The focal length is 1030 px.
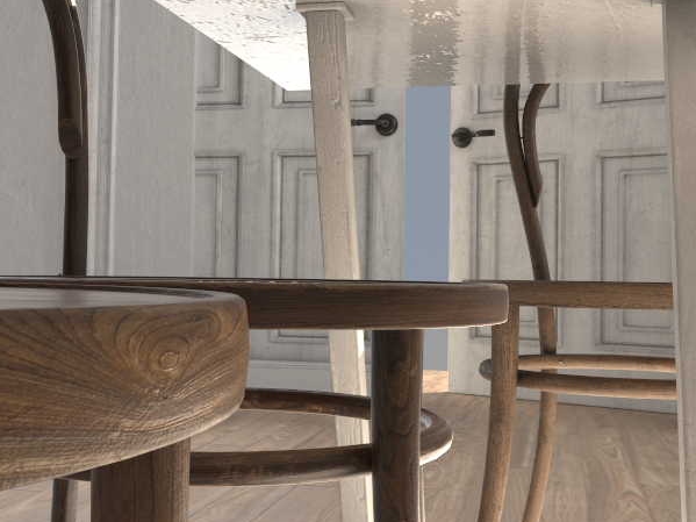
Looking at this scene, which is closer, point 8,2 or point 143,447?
point 143,447

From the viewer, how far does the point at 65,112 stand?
100 cm

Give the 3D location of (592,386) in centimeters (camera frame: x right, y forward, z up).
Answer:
(28, 122, -15)

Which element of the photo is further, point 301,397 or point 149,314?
point 301,397

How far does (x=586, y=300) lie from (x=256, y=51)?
0.54 m

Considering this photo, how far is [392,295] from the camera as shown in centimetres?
67

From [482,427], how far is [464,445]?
0.36 meters

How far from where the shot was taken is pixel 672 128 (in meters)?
0.99

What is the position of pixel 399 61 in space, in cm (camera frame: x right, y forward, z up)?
(7, 142, 28)

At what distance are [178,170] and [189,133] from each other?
0.14 meters

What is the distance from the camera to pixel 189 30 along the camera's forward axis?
3.80m

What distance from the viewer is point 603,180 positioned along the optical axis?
369cm

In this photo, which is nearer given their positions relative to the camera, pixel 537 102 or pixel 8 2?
pixel 537 102

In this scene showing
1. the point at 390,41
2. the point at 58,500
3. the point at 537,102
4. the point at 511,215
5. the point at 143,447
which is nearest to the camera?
the point at 143,447

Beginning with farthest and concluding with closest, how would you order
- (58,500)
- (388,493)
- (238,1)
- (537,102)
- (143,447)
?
(537,102) → (238,1) → (58,500) → (388,493) → (143,447)

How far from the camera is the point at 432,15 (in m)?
1.16

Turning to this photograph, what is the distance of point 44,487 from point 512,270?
2.20 m

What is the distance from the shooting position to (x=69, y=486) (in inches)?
38.4

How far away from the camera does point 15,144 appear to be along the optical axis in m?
3.94

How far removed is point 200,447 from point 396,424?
81.4 inches

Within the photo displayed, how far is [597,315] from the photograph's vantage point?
3686 mm

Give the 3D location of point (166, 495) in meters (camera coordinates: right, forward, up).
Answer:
(-0.06, 0.34, -0.08)

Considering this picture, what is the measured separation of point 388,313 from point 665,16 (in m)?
0.56
